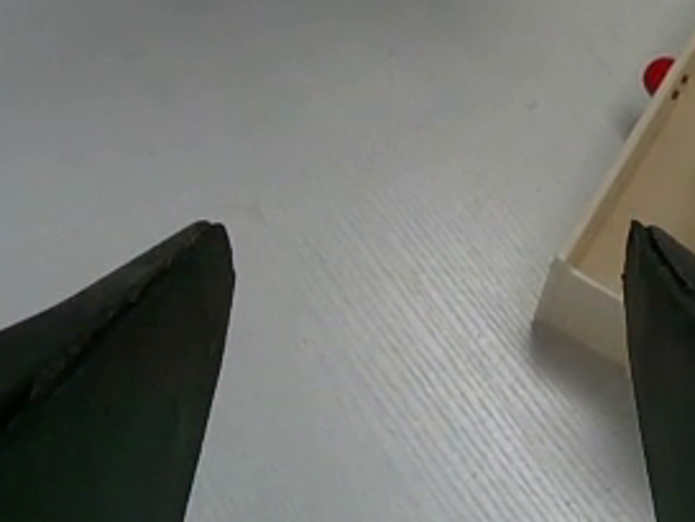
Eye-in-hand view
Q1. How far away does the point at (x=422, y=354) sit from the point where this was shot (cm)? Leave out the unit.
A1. 42.1

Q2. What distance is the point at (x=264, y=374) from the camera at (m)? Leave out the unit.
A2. 0.423

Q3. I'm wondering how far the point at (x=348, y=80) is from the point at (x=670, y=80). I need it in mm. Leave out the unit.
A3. 158

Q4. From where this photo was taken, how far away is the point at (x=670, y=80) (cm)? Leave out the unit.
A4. 36.9

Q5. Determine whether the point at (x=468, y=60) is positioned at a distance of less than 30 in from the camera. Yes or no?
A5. Yes.

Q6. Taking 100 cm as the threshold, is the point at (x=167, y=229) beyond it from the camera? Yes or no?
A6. No.

